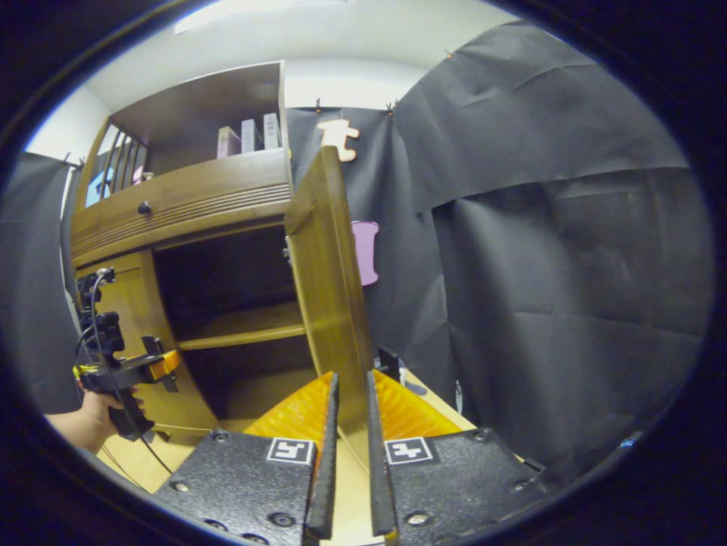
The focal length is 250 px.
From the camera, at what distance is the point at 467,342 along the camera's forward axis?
0.506 ft

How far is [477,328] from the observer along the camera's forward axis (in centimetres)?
14.5

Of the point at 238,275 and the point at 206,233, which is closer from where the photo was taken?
the point at 206,233

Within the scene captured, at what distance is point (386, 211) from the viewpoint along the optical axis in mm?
199

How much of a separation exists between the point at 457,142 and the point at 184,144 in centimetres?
19.4

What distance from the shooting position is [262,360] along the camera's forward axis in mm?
138

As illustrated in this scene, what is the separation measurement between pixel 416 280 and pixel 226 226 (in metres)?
0.154

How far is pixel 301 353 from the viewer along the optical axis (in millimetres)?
146

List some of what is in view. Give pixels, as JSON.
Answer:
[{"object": "drawer knob", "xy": [145, 207]}]

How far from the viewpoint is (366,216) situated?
0.645 ft

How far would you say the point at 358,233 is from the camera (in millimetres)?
192

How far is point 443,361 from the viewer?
0.176 meters

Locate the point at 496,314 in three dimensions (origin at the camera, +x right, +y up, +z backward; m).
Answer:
(0.081, -0.028, -0.130)

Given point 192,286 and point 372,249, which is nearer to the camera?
point 192,286

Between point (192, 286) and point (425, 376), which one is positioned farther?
point (425, 376)

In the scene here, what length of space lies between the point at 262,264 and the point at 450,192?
136 mm

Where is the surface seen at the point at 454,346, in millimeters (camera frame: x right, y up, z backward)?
(70, -63, -168)

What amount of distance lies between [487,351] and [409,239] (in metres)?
0.115
